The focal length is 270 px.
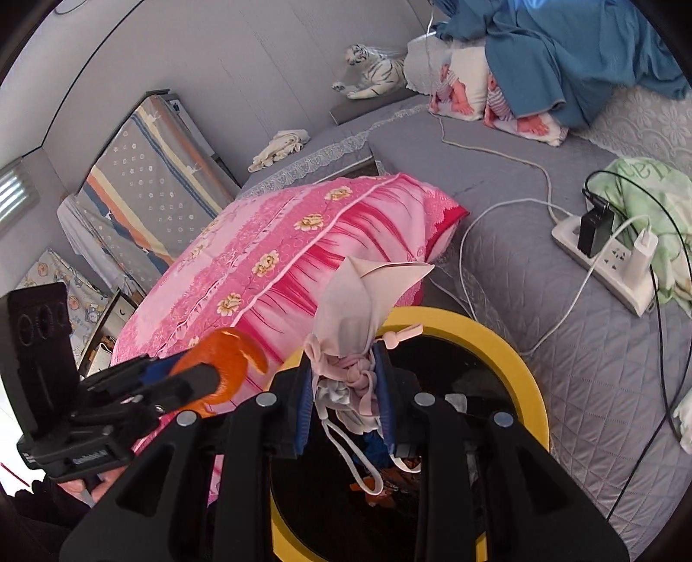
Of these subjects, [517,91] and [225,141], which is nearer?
[517,91]

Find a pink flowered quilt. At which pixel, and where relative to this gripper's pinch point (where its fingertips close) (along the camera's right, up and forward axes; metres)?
[302,241], offset (-0.063, 0.093, 0.243)

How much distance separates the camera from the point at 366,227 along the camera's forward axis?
0.366 meters

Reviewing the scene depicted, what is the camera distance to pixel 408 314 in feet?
0.814

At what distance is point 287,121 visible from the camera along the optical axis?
203.3 cm

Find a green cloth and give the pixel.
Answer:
[657, 176]

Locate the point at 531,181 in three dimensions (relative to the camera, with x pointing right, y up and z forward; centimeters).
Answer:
(40.3, 21.7, 44.4)

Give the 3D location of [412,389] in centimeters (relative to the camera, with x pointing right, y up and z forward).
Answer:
(2.4, -3.8, 8.6)

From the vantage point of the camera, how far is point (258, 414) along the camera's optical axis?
0.069m

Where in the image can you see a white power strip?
(606, 259)

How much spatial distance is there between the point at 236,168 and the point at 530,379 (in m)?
2.679

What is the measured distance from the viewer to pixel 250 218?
1.966ft

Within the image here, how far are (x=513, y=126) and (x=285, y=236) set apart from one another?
79.4 centimetres

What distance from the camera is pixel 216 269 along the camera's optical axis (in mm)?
500

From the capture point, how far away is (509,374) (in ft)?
0.545

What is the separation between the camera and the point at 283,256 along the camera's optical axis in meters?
0.365

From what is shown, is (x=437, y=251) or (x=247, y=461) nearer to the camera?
(x=247, y=461)

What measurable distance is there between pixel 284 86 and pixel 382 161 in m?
1.551

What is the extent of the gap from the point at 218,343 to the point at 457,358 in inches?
7.91

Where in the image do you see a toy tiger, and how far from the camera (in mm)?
(376, 71), 1625 mm

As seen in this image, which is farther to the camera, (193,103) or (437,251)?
(193,103)
